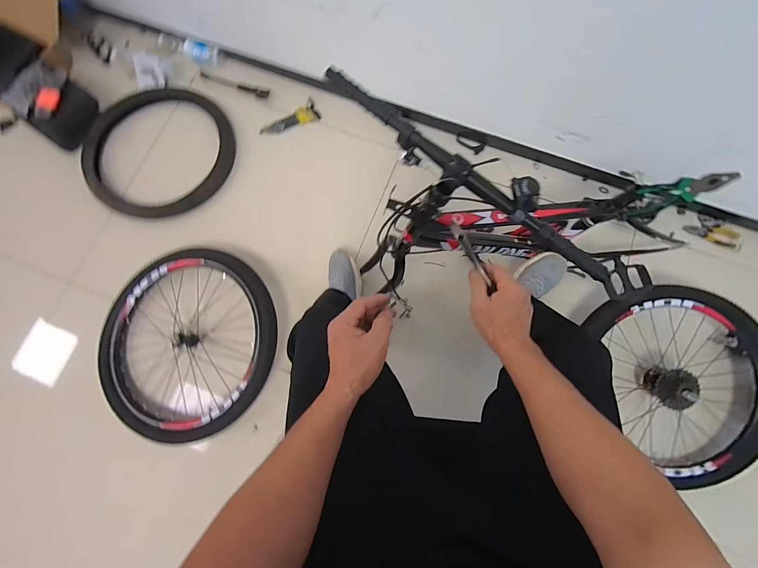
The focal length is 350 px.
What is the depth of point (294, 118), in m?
1.189
